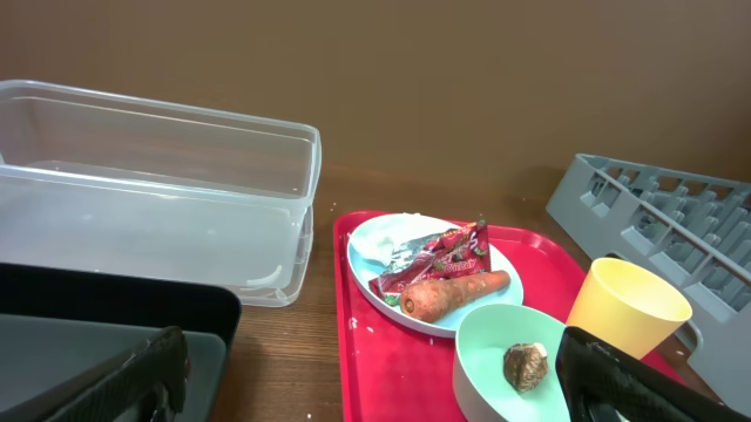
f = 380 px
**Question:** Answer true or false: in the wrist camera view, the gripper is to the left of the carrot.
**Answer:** true

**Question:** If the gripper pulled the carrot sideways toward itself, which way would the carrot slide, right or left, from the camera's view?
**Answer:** left

